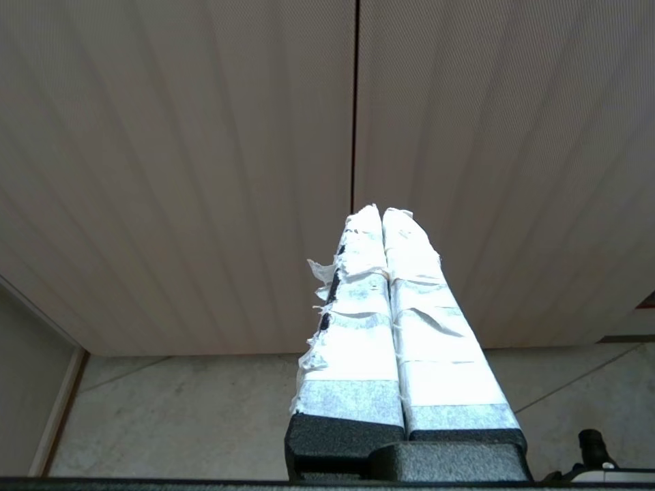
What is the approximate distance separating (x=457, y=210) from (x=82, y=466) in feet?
2.237

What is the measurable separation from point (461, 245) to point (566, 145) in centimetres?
15.8

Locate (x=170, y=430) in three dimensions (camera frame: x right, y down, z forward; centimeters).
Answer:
(-25.2, 29.9, 71.8)

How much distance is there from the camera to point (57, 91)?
13.20 inches

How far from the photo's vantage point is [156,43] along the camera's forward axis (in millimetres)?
304

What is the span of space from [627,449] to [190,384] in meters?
0.720

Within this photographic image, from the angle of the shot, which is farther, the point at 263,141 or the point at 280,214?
the point at 280,214

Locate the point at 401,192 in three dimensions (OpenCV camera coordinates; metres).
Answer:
(0.071, -0.051, 0.423)

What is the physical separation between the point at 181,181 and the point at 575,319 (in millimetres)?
588

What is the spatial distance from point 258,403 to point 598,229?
56.5 cm

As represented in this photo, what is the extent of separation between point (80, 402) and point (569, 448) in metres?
0.804

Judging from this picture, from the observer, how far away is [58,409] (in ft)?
2.358

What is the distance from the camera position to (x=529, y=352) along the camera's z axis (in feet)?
2.550

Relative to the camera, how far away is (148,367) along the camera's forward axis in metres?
0.784

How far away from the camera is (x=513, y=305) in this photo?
61.5 centimetres

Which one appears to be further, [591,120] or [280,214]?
[280,214]

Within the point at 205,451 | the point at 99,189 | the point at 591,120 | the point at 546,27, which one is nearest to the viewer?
the point at 546,27

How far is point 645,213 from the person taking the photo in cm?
45.2

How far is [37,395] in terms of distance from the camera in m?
0.680

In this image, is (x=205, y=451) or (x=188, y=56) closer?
(x=188, y=56)

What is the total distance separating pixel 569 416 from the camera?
710mm

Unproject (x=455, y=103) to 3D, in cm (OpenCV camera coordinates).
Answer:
(10.0, -11.0, 34.3)

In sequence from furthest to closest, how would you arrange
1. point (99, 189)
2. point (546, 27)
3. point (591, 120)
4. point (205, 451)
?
point (205, 451), point (99, 189), point (591, 120), point (546, 27)
